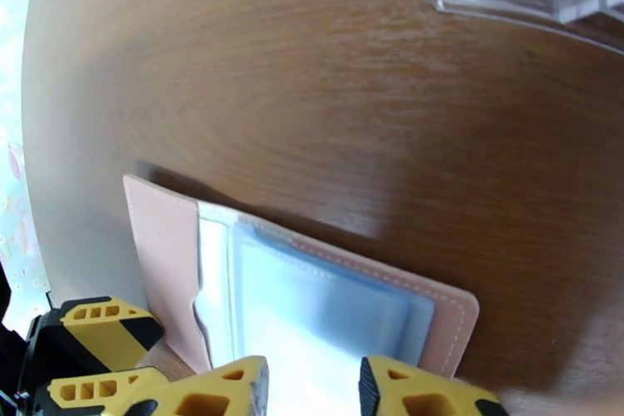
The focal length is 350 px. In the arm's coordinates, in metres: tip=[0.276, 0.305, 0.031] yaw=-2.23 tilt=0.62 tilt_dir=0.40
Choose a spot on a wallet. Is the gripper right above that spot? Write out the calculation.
Wallet: at (232, 279)
Where the gripper would land: (362, 332)
Error right in the picture: about -0.057 m
Error up in the picture: about 0.004 m
Picture right, in the arm's axes = (cos(yaw), sin(yaw)) = (cos(-2.23), sin(-2.23)) = (-0.612, -0.790)
Picture up, in the arm's axes = (-sin(yaw), cos(yaw)) = (0.790, -0.612)
Move = error right * picture right + error up * picture up = -0.057 * (-0.612, -0.790) + 0.004 * (0.790, -0.612) = (0.038, 0.043) m
Goal = tip + move = (0.276, 0.305) + (0.038, 0.043) = (0.314, 0.348) m
Length of the move = sqrt(0.038^2 + 0.043^2) = 0.057 m
Lined up (within 0.02 m)? 0.057 >= 0.02, so no
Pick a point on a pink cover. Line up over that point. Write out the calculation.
Pink cover: at (162, 215)
Where the gripper would land: (362, 332)
Error right in the picture: about -0.100 m
Error up in the picture: about 0.024 m
Picture right, in the arm's axes = (cos(yaw), sin(yaw)) = (cos(-2.23), sin(-2.23)) = (-0.612, -0.790)
Picture up, in the arm's axes = (-sin(yaw), cos(yaw)) = (0.790, -0.612)
Move = error right * picture right + error up * picture up = -0.100 * (-0.612, -0.790) + 0.024 * (0.790, -0.612) = (0.080, 0.064) m
Goal = tip + move = (0.276, 0.305) + (0.080, 0.064) = (0.356, 0.369) m
Length of the move = sqrt(0.080^2 + 0.064^2) = 0.102 m
Lined up to begin with (within 0.02 m)? 0.102 >= 0.02, so no
